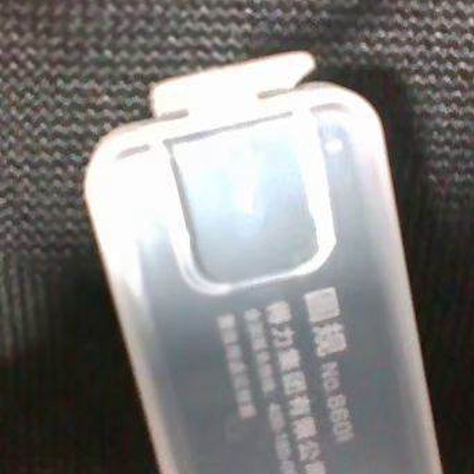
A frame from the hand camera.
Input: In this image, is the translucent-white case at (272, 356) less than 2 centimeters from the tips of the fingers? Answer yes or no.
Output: no
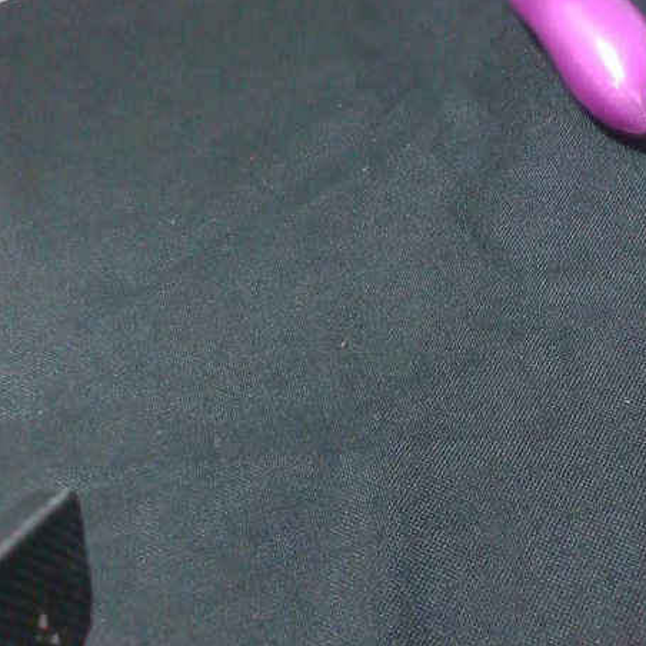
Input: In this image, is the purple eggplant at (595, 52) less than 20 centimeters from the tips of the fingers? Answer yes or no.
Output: no
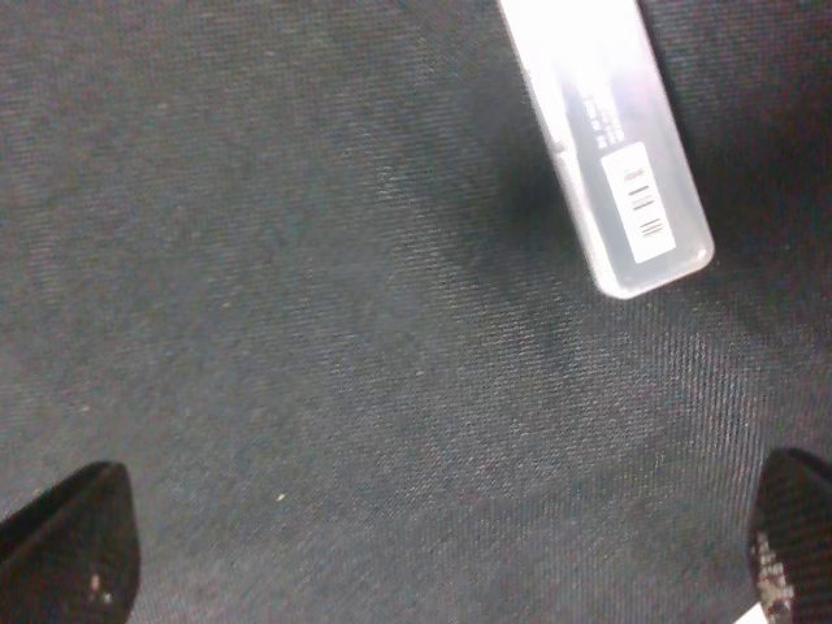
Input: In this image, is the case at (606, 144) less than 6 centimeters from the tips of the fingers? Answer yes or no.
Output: no
